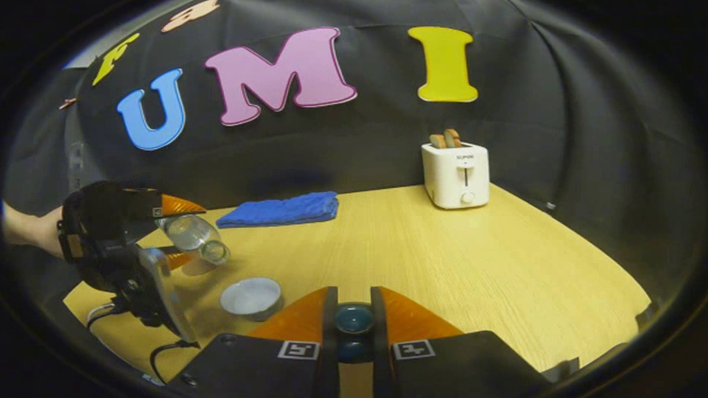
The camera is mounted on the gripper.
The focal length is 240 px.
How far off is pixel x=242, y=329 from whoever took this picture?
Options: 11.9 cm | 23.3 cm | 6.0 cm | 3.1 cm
23.3 cm
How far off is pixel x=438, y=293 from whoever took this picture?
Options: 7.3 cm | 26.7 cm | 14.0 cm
26.7 cm
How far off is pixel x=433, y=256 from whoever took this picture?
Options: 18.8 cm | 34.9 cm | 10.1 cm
34.9 cm
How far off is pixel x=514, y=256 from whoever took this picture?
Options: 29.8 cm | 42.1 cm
29.8 cm
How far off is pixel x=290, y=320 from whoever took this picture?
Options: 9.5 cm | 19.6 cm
9.5 cm
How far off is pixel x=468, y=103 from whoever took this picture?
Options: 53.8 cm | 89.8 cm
53.8 cm
